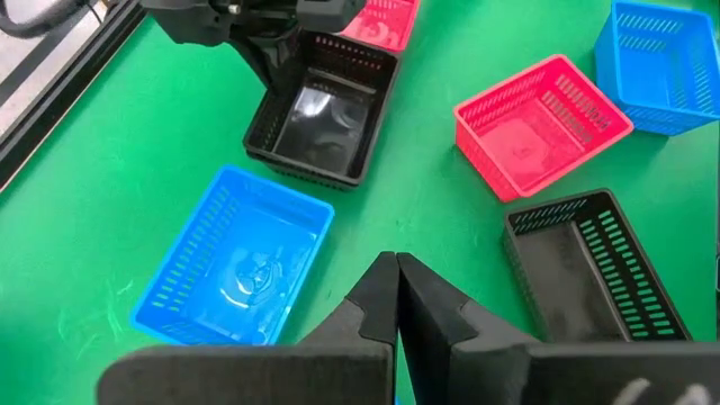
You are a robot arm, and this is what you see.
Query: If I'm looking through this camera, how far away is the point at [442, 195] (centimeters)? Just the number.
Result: 38.8
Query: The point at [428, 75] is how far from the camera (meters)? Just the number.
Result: 0.443
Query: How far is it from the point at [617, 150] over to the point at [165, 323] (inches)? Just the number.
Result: 19.6
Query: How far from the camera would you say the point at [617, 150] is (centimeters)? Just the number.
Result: 41.6
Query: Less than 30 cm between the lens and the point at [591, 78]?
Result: No
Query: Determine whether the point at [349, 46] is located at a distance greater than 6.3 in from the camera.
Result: Yes
